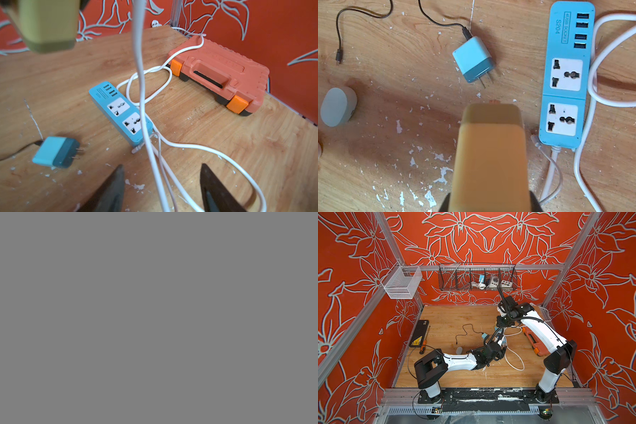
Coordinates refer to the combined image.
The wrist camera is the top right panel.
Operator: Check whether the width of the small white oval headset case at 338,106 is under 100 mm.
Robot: Yep.
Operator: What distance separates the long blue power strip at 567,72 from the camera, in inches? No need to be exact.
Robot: 10 in.
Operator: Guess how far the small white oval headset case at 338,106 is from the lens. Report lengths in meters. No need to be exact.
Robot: 0.34 m.
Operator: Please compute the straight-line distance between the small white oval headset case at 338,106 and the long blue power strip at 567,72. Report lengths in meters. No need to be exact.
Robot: 0.33 m.
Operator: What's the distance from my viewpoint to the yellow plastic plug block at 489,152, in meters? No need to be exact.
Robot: 0.08 m.
